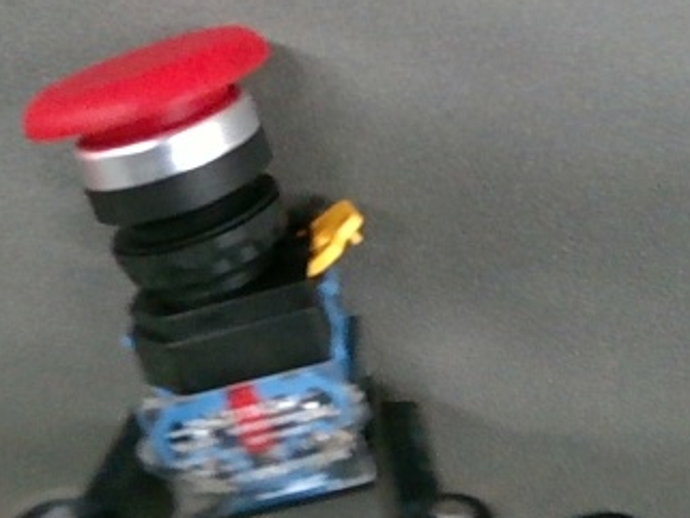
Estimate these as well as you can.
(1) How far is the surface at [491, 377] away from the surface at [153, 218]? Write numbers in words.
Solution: Seven centimetres
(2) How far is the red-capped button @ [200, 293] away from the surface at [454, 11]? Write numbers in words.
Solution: Six centimetres
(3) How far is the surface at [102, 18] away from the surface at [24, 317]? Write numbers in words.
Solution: Six centimetres
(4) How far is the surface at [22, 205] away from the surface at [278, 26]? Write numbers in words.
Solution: Six centimetres
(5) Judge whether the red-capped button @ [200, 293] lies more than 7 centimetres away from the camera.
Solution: Yes
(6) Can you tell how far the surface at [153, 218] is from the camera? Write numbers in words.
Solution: Twelve centimetres
